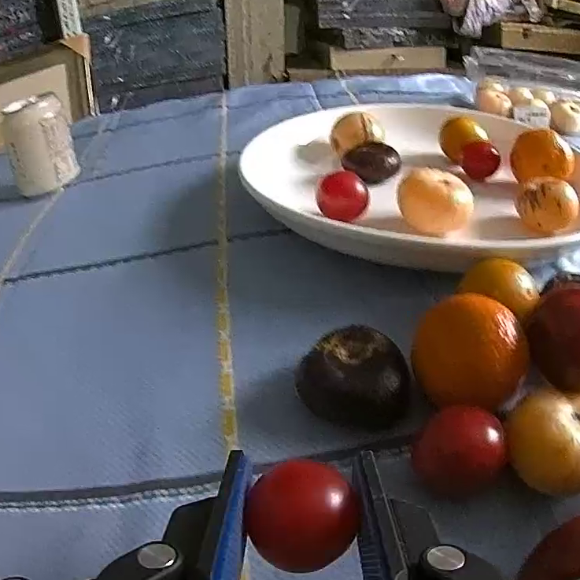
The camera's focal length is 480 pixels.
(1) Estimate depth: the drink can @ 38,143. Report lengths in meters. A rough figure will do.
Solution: 0.36 meters
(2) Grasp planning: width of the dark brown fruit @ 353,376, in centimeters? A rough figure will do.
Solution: 4 centimeters
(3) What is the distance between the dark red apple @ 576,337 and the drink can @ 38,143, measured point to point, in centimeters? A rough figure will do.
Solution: 43 centimeters
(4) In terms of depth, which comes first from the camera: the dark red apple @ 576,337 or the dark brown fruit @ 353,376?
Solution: the dark red apple
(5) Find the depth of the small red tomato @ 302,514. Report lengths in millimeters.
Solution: 101 millimeters
